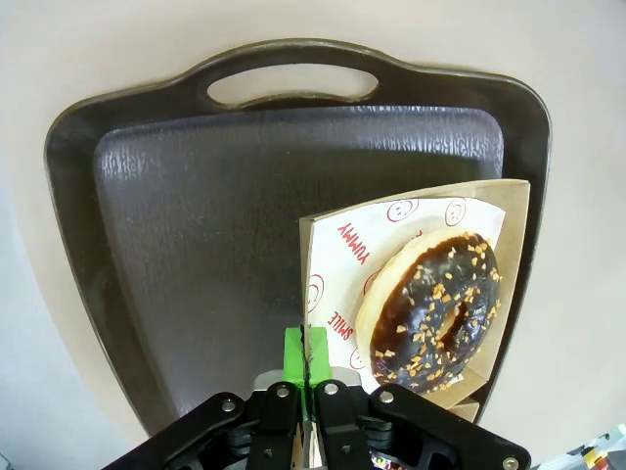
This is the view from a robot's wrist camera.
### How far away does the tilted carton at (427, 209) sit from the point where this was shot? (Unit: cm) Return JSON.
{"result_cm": 14.7}

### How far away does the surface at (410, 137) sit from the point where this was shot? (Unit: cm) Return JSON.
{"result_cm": 18.6}

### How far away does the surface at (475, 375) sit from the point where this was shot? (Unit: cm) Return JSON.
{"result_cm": 20.0}

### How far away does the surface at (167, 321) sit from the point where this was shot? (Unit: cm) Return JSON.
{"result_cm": 22.7}

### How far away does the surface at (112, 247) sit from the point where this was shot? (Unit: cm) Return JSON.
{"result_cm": 20.3}

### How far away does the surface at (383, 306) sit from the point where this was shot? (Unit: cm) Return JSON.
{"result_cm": 14.3}

